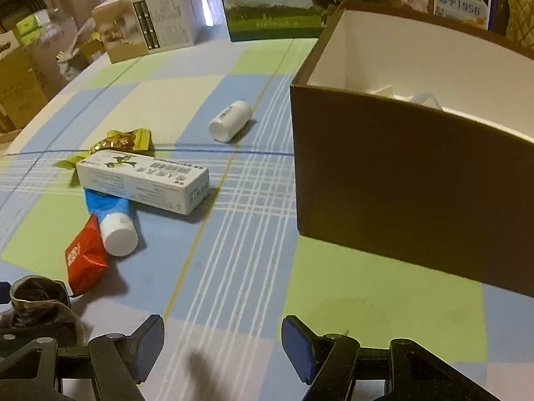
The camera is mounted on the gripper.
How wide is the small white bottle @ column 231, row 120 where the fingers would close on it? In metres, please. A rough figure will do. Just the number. 0.03
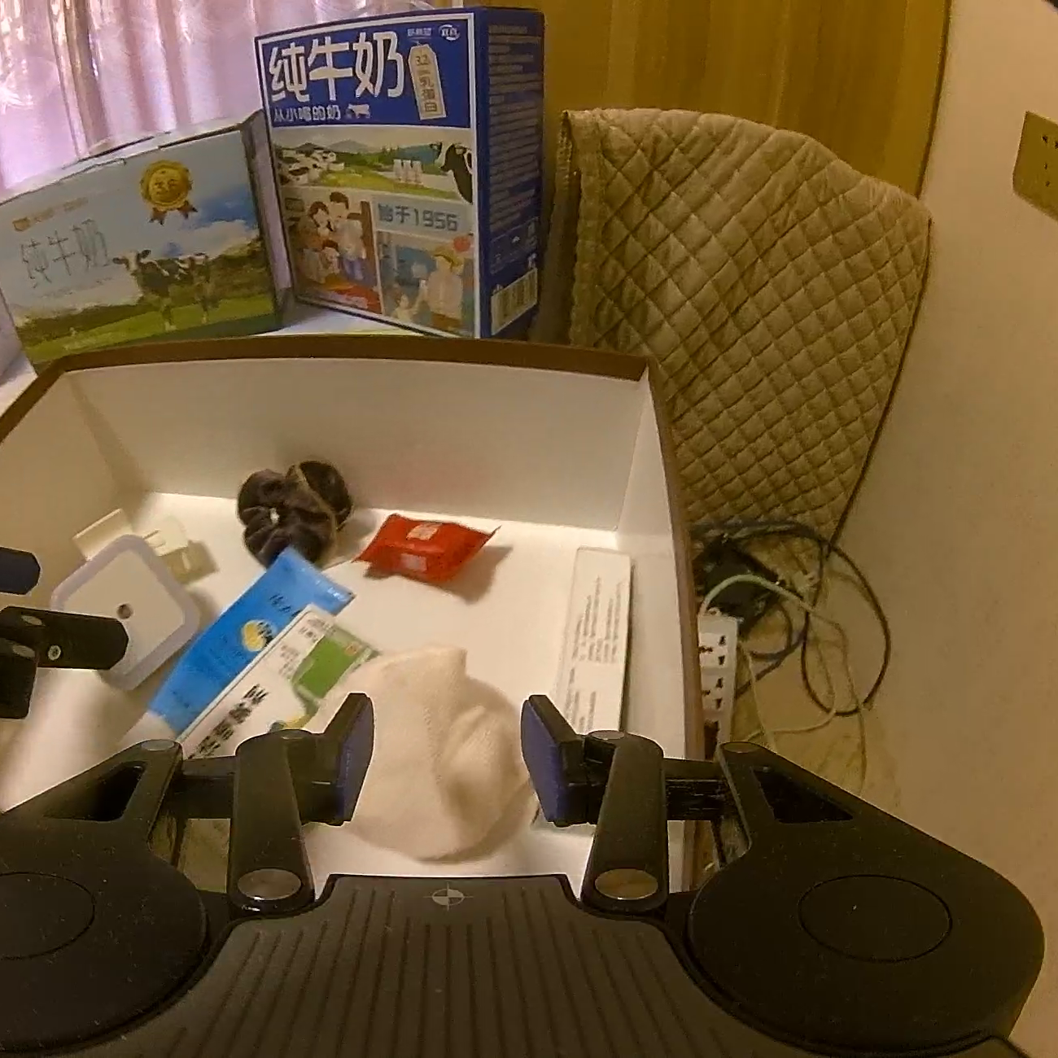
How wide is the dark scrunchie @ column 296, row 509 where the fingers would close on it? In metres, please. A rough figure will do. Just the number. 0.06
